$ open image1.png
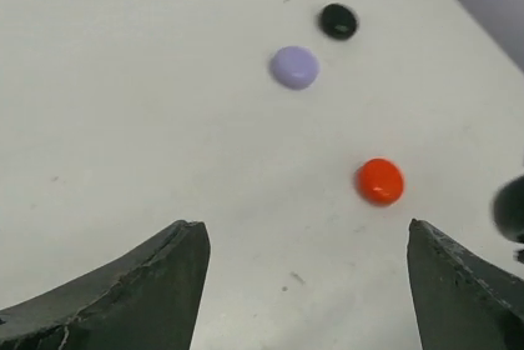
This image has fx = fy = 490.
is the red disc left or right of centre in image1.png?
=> Right
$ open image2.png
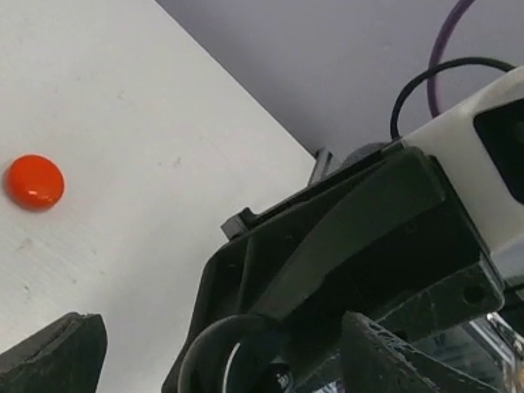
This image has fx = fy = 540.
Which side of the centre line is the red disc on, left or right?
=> Left
